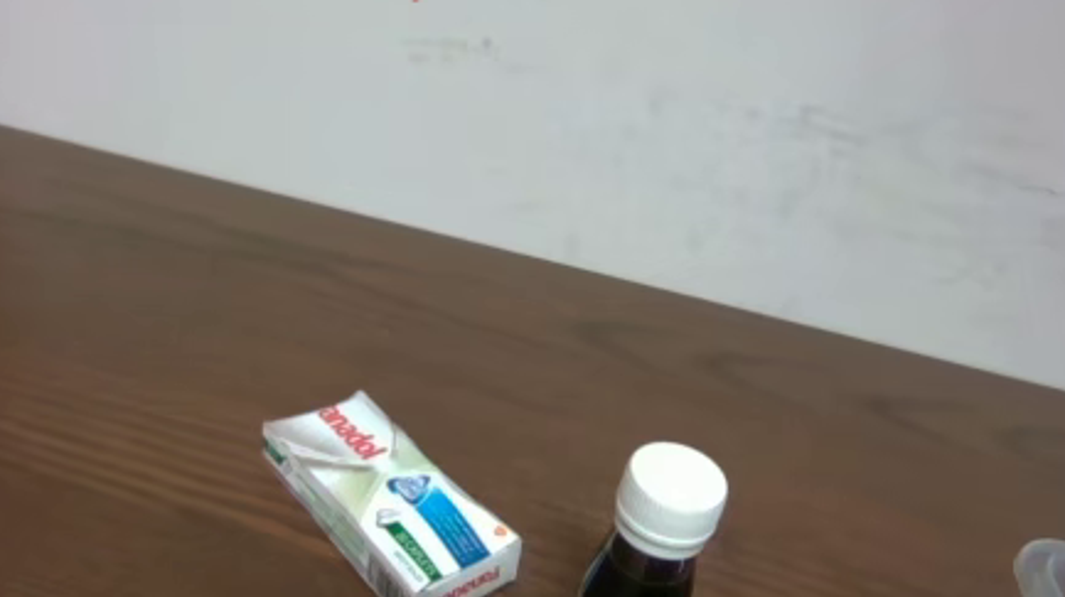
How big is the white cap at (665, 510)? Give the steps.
True size: about 3.3 cm
Edges: (650, 553), (690, 447)
Size in pixels = sqrt((690 - 650)^2 + (553 - 447)^2) = 113 px
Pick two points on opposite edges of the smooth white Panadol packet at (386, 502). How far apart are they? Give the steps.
True size: about 4.8 cm
Edges: (338, 544), (432, 465)
Size in pixels = sqrt((432 - 338)^2 + (544 - 465)^2) = 123 px
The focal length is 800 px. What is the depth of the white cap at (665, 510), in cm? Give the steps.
Distance from the camera = focal length * true size / size in pixels = 800 * 3.3 / 113 = 23.4 cm
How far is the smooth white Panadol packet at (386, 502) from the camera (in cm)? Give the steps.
Distance from the camera = focal length * true size / size in pixels = 800 * 4.8 / 123 = 31.2 cm
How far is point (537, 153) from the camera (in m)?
0.57
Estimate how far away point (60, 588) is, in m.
0.29
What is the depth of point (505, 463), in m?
0.40
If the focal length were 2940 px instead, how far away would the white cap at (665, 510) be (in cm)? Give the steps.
Distance from the camera = focal length * true size / size in pixels = 2940 * 3.3 / 113 = 85.9 cm
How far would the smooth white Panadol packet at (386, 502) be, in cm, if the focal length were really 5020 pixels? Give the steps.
Distance from the camera = focal length * true size / size in pixels = 5020 * 4.8 / 123 = 195.9 cm
